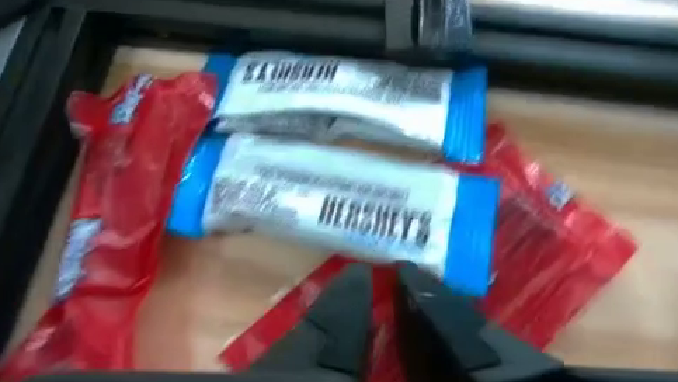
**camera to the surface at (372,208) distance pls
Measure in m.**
roughly 0.127 meters

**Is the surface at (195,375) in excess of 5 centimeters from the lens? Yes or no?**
no

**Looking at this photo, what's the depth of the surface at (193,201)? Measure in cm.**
roughly 13.2 centimeters

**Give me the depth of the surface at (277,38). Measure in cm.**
roughly 15.1 centimeters

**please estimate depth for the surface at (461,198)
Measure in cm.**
roughly 12.7 centimeters

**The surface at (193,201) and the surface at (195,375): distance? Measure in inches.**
roughly 3.9 inches

